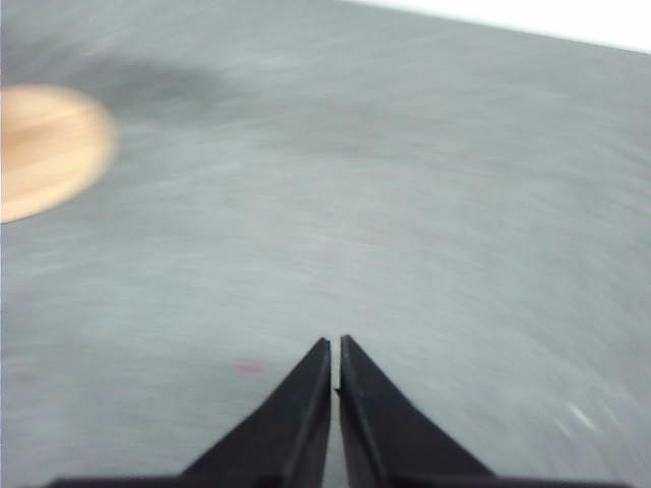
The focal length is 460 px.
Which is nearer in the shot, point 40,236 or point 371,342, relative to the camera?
point 371,342

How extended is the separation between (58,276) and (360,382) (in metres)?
0.263

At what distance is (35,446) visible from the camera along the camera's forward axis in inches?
8.78

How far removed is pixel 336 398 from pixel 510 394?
128 mm

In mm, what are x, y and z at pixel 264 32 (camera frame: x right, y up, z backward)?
(-81, 245, -537)

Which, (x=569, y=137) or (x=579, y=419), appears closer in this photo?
(x=579, y=419)

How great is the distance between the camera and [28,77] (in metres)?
0.428

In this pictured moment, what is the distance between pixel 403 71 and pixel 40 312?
418 millimetres

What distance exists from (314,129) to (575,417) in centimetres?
30.3

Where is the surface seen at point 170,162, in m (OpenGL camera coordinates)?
(-0.132, 0.065, -0.372)

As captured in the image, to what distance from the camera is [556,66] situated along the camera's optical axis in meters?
0.564

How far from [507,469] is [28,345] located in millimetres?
269

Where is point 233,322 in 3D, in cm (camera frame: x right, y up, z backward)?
(-6.2, -4.9, -28.2)

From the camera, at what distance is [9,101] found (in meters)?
0.380

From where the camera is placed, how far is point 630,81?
0.562 m

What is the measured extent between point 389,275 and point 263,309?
0.090 m

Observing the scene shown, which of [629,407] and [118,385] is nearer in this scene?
[118,385]

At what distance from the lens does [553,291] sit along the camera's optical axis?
0.328 m

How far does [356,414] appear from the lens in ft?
0.288

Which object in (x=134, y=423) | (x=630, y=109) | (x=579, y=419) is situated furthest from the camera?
(x=630, y=109)

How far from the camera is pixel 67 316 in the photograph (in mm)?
272

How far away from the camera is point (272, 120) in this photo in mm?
426

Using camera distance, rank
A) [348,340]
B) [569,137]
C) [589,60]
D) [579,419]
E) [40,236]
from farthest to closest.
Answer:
[589,60] > [569,137] > [40,236] > [579,419] > [348,340]
